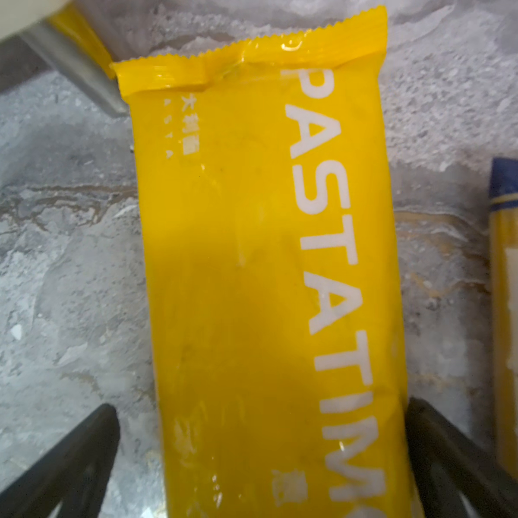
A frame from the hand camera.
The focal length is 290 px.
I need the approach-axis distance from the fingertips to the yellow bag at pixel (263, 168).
25 mm.
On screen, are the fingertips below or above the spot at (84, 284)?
Below.
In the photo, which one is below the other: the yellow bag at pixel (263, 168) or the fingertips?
The fingertips.
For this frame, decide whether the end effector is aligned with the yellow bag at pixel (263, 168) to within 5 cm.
No.
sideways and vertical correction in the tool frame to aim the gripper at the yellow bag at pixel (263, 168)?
Right: 3 mm, up: 70 mm.
